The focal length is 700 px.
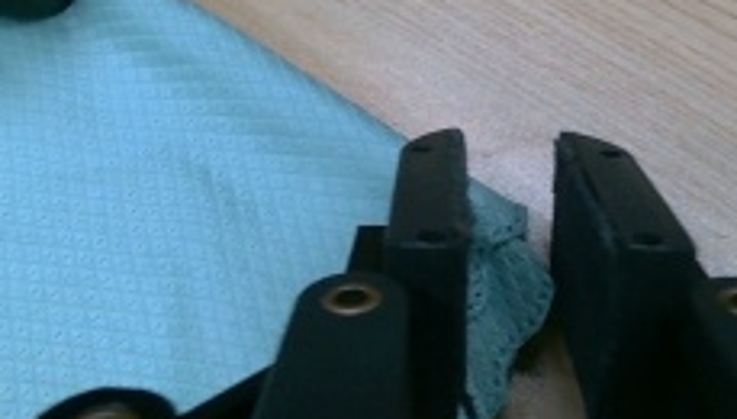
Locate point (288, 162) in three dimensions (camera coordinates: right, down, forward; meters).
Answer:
(-0.012, -0.007, 0.109)

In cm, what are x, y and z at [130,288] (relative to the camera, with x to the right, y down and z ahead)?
(-3.4, 1.1, 10.5)

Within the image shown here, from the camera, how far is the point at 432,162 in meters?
0.086

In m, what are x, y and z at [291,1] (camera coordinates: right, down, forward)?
(-0.015, -0.042, 0.142)

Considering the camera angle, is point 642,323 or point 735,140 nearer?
point 642,323

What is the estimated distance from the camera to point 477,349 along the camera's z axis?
0.304 feet

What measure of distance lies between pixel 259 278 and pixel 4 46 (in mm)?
73

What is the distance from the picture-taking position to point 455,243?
0.071 metres

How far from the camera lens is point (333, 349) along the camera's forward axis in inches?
2.51

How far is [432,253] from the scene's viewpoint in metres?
0.071

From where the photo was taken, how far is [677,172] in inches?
4.37

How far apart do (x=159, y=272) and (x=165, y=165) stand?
1.8cm

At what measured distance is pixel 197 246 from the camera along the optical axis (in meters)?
0.106

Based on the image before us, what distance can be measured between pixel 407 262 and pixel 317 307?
10 mm

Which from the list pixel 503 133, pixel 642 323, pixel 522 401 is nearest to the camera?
pixel 642 323

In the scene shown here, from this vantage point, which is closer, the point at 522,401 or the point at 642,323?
the point at 642,323

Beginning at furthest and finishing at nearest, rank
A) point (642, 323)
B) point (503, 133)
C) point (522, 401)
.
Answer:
point (503, 133)
point (522, 401)
point (642, 323)

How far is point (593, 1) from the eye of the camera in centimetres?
12.8

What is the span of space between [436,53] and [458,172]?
2.06 inches

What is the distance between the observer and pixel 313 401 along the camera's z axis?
58mm

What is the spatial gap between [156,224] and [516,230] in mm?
54

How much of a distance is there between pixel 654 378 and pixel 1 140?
0.355 feet

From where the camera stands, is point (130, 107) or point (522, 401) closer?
point (522, 401)
